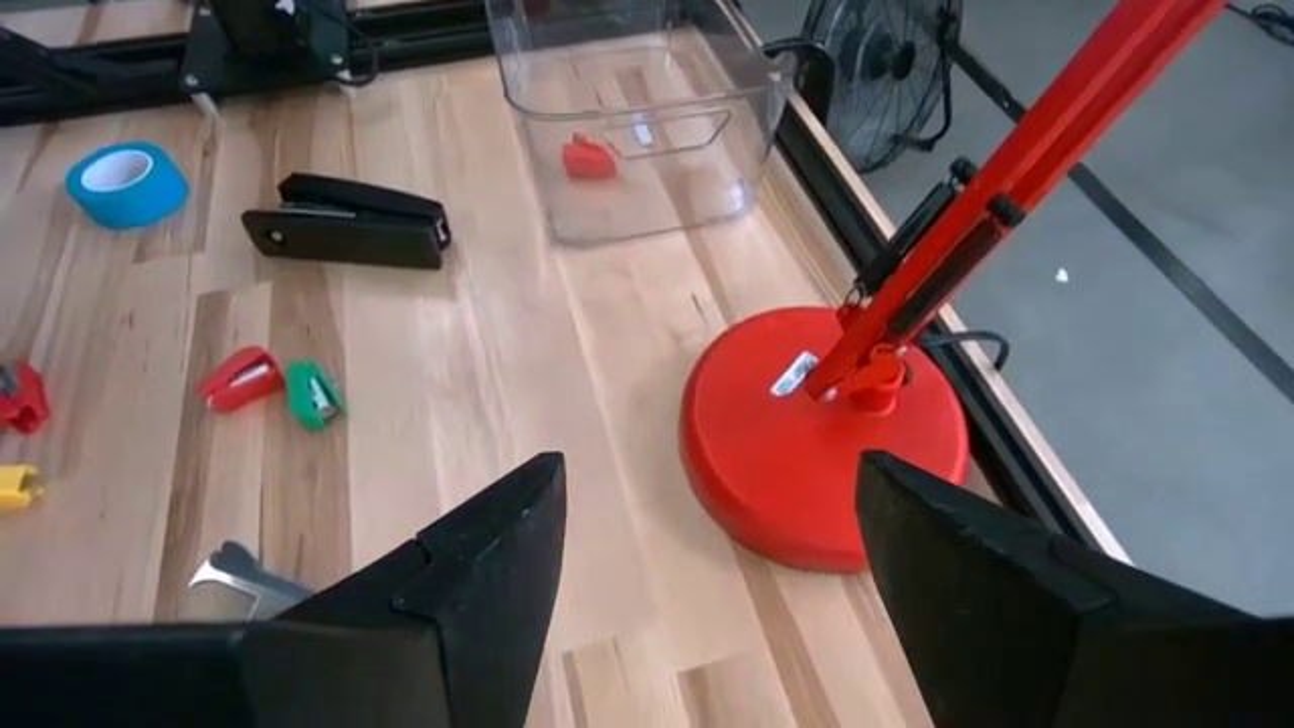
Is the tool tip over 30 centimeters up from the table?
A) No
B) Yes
A)

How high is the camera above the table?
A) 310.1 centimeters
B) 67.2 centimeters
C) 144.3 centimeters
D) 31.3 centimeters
D)

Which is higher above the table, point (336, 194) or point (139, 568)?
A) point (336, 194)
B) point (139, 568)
A)

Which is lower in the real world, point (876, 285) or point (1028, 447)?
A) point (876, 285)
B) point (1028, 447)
B)

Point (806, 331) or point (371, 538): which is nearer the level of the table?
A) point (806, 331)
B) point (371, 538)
B)

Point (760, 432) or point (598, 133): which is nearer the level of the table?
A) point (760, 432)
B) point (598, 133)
A)

